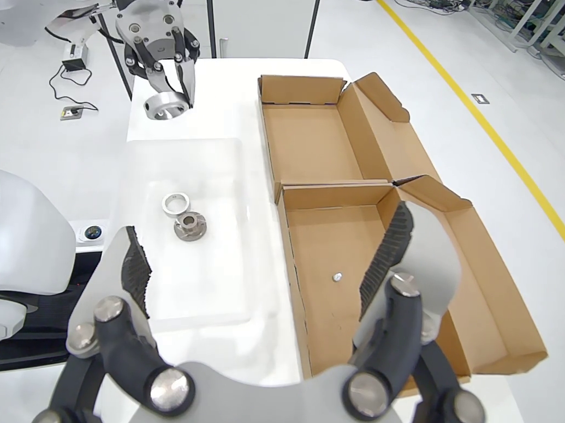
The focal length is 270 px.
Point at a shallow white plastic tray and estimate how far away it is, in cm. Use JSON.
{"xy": [206, 282], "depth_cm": 42.5}
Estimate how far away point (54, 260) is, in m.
0.42
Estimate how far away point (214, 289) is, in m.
0.42
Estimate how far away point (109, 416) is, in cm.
31.9
